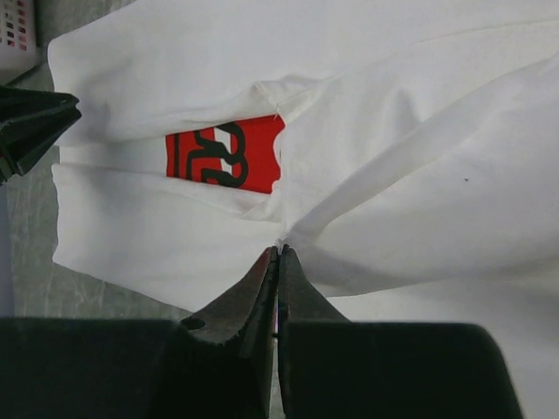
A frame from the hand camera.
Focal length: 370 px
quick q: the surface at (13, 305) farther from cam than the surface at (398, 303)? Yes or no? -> yes
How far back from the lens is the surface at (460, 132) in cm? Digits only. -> 16.3
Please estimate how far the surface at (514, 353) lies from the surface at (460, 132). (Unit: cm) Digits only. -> 10.2
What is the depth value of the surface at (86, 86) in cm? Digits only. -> 41.3
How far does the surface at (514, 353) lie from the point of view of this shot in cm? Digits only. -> 16.0
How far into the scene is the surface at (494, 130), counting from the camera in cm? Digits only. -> 15.4
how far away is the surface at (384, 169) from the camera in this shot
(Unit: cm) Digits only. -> 17.6
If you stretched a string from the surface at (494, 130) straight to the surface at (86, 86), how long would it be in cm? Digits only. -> 41.2
